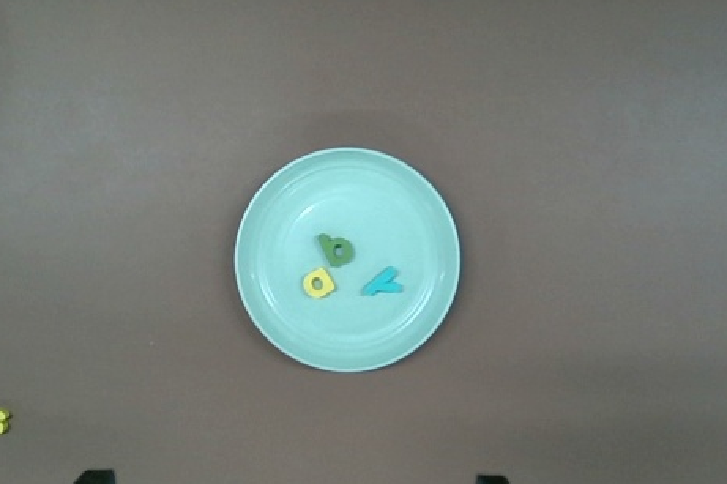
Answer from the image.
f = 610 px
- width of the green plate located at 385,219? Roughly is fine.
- Around 20 centimetres
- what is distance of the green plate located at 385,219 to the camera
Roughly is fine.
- Around 55 centimetres
